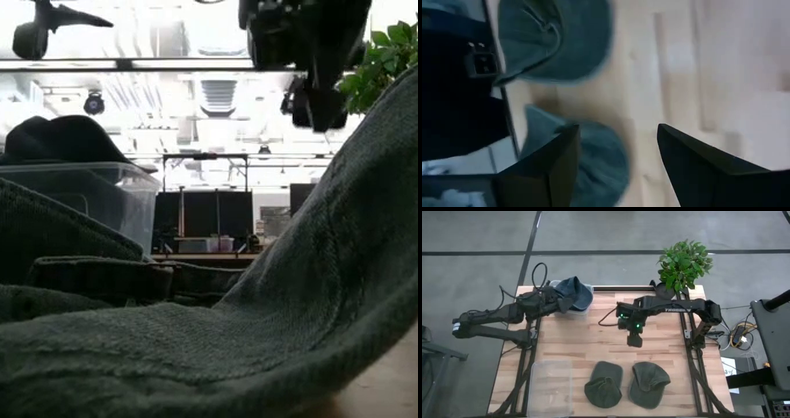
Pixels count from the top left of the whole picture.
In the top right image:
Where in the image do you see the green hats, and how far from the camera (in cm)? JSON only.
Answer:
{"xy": [557, 40], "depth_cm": 28.9}

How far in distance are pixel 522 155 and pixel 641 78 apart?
0.925 ft

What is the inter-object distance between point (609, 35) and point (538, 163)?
0.767 ft

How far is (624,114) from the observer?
280mm

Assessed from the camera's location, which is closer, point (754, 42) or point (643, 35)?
point (754, 42)

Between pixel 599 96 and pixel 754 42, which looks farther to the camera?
pixel 599 96

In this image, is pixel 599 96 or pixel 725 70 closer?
pixel 725 70

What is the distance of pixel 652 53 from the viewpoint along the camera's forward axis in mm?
245

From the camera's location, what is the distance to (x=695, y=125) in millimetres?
237

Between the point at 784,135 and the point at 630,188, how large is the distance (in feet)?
0.679

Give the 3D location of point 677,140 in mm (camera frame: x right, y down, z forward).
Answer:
(32, 17, 83)

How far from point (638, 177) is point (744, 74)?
19.7 centimetres

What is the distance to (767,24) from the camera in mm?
187

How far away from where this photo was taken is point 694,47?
0.726ft

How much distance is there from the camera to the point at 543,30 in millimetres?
292

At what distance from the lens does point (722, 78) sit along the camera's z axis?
0.213m

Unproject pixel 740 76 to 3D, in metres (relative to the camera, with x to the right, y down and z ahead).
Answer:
(0.150, -0.030, 0.205)

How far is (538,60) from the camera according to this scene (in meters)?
0.302
